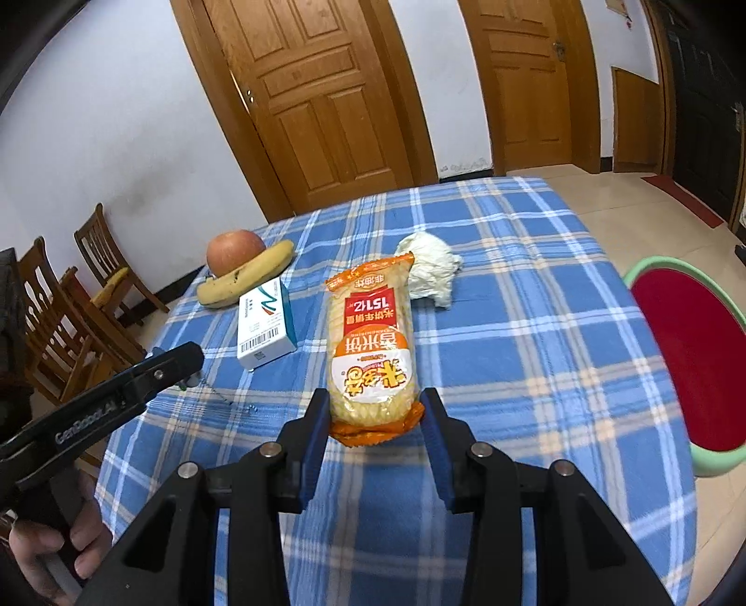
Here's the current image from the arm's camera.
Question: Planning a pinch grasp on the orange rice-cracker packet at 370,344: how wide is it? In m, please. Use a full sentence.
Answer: For the orange rice-cracker packet at 370,344, the width is 0.039 m.

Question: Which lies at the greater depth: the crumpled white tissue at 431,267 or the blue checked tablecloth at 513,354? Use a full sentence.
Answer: Of the crumpled white tissue at 431,267 and the blue checked tablecloth at 513,354, the more remote from the camera is the crumpled white tissue.

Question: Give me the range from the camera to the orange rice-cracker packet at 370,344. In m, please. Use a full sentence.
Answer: The orange rice-cracker packet at 370,344 is at a depth of 0.125 m.

